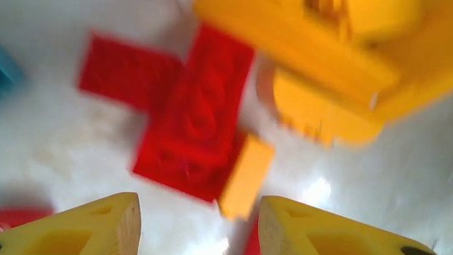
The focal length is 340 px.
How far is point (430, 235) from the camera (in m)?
0.212
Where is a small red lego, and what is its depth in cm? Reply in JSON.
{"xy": [5, 219], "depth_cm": 16.7}
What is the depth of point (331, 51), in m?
0.160
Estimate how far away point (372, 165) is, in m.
0.206
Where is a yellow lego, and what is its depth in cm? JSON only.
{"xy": [248, 175], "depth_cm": 16.7}
